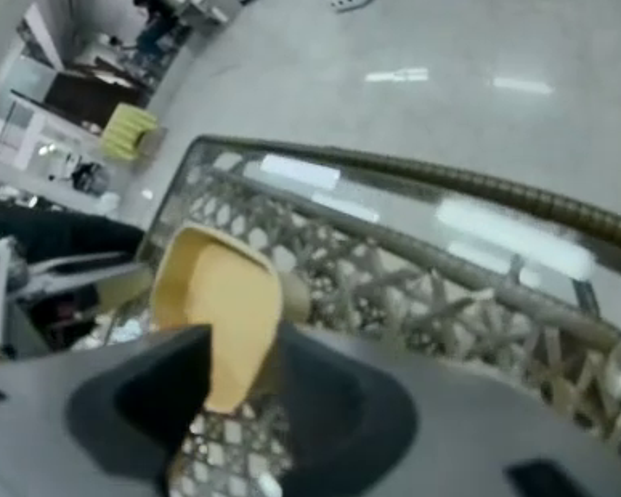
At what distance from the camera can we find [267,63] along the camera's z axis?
1.50m

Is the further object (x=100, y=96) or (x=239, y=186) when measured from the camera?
(x=100, y=96)

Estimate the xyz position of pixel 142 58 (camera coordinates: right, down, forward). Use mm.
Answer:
(-2853, -3415, 2749)

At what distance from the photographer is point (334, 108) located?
1.06 metres

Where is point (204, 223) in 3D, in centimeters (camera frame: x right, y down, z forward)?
(-14.3, -3.2, 30.6)

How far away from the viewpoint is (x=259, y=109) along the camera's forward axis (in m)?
1.40

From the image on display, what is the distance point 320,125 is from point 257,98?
698 mm

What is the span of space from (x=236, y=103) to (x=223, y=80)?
59.9 cm

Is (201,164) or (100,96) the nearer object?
(201,164)

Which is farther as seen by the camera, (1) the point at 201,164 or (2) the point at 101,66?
(2) the point at 101,66

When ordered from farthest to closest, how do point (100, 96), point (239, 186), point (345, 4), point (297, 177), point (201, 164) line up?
point (100, 96)
point (345, 4)
point (201, 164)
point (239, 186)
point (297, 177)

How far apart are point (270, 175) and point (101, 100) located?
6.68 metres

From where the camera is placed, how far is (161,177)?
6.831 ft

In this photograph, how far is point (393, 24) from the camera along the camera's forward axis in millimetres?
944

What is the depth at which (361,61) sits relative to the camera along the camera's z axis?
1.02m

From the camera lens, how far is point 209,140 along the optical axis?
341mm

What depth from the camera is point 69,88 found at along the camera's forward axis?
3114mm

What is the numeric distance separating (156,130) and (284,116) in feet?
6.95

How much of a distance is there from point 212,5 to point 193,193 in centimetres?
358.9

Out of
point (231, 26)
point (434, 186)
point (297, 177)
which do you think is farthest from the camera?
point (231, 26)

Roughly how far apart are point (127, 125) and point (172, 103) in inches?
41.05

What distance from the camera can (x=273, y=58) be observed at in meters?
1.46

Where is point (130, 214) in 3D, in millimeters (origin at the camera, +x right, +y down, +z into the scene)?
(-2183, -369, 2387)
